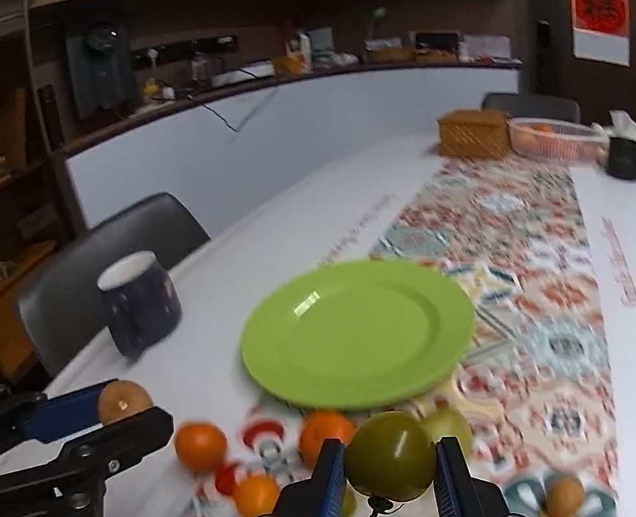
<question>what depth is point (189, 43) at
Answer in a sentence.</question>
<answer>The camera is separated from point (189, 43) by 160.0 cm.</answer>
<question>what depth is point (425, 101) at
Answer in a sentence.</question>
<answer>The camera is separated from point (425, 101) by 191.8 cm.</answer>
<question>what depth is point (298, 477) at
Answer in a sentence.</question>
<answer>The camera is separated from point (298, 477) by 24.9 cm.</answer>
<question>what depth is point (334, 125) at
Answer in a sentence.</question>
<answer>The camera is separated from point (334, 125) by 200.0 cm.</answer>
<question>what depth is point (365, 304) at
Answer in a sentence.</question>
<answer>The camera is separated from point (365, 304) by 41.1 cm.</answer>
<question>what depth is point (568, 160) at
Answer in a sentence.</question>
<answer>The camera is separated from point (568, 160) by 83.0 cm.</answer>
